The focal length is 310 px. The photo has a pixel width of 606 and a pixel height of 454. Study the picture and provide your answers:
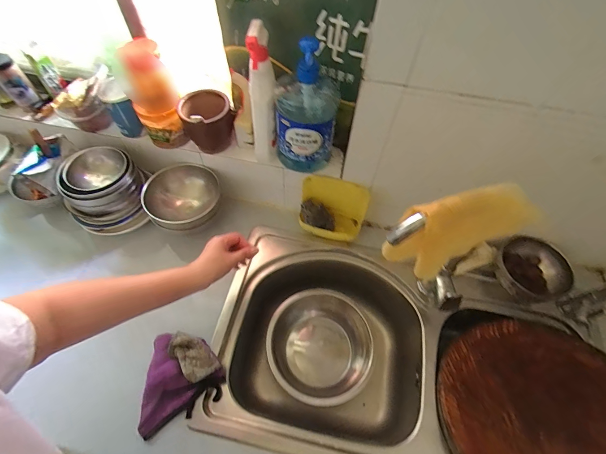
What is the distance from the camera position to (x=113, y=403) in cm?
67.8

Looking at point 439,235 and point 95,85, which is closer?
point 439,235

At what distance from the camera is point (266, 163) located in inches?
28.63

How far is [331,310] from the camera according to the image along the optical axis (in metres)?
0.774

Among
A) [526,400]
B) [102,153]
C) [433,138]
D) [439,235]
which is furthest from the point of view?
[102,153]

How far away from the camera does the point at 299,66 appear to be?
515 millimetres

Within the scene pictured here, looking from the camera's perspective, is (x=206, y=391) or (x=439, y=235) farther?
(x=206, y=391)

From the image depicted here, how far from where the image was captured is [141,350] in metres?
0.709

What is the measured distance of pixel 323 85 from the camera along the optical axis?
21.46 inches

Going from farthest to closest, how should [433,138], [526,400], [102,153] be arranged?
1. [102,153]
2. [526,400]
3. [433,138]

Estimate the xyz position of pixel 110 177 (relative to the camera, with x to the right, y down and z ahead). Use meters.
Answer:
(-0.455, -0.116, 0.737)

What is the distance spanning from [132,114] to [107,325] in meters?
0.470

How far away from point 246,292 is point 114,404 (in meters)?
0.365

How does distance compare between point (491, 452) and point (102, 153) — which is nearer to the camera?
point (491, 452)

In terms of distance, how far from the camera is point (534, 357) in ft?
2.111

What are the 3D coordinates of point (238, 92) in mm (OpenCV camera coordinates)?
(-132, -274, 637)

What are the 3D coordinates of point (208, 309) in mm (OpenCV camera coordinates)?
(-229, 201, 759)

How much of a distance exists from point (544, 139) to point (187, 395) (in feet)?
2.502

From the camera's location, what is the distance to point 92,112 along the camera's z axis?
706 mm

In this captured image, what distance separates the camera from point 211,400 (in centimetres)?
60.3

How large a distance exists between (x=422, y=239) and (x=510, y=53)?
0.935 ft

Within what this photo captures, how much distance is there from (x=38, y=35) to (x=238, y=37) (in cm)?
45.4

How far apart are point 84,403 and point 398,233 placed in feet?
2.382
